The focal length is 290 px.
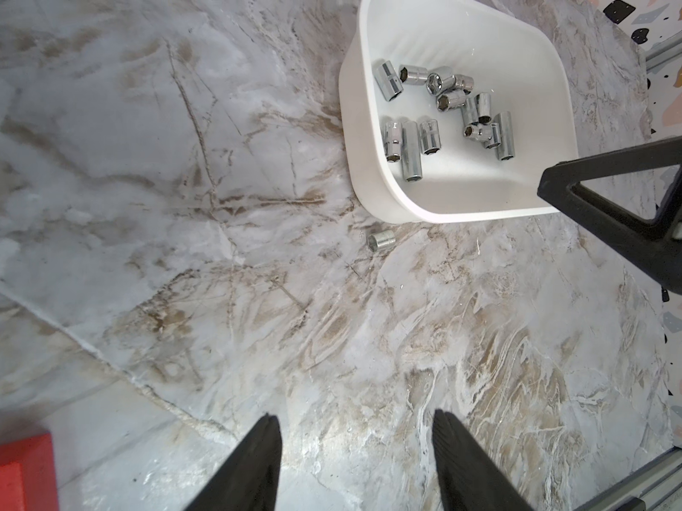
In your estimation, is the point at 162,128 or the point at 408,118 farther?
the point at 408,118

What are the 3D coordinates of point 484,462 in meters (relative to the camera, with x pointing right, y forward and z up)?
(0.035, 0.067, -0.048)

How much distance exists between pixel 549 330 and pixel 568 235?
0.419 ft

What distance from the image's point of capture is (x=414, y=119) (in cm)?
27.6

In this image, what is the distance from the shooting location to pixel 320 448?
21.4 cm

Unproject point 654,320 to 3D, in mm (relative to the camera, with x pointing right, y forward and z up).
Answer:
(550, 465, -105)

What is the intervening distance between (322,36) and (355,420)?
0.974 ft

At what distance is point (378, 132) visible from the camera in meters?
0.181

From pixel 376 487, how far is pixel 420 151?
27.9cm

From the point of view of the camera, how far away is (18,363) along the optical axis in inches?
6.18

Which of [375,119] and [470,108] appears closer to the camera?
[375,119]

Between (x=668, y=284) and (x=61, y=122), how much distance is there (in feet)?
1.037

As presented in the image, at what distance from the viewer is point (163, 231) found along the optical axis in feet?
0.617

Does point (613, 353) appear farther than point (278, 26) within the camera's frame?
Yes

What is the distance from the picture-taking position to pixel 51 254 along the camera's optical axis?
0.546 feet

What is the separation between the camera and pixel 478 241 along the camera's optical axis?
30.1 centimetres

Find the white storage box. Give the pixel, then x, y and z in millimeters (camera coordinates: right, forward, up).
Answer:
(352, 146), at (9, 219, 77)

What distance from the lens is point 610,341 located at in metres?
0.396
